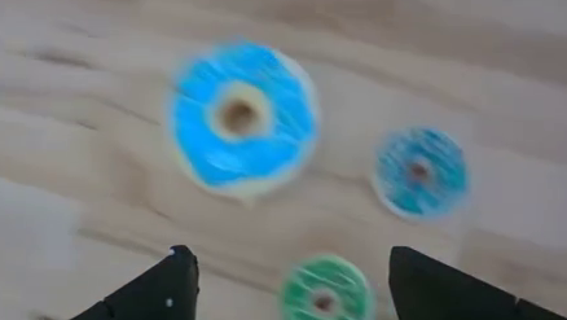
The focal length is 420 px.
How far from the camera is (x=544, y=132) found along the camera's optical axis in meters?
0.235

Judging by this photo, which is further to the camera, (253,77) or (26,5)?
(26,5)

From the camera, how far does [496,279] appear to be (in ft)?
0.738

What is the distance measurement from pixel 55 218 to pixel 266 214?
128 millimetres

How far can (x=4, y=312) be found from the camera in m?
0.235

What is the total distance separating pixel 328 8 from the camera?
25.3cm

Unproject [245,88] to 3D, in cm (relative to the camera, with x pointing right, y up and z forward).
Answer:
(-2.0, 3.6, 22.0)

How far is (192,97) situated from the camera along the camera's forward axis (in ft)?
0.718

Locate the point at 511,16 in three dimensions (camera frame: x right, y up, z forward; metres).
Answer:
(0.125, 0.079, 0.246)

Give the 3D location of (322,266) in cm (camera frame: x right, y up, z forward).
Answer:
(2.0, -5.4, 21.4)

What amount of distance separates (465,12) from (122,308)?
0.805 ft

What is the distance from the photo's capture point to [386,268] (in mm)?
228

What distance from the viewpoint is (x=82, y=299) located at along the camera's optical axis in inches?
9.20

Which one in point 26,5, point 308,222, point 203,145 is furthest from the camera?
point 26,5

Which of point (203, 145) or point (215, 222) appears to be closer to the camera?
point (203, 145)

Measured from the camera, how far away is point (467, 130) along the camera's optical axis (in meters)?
0.238

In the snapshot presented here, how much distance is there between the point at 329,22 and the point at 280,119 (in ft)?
0.245

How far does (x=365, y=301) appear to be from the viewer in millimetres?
212

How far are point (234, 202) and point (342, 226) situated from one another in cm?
6.1

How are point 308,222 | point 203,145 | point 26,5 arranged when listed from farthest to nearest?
point 26,5 → point 308,222 → point 203,145

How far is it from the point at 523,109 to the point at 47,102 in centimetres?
27.6

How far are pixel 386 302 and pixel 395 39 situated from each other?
14.6cm

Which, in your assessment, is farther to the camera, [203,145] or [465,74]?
[465,74]
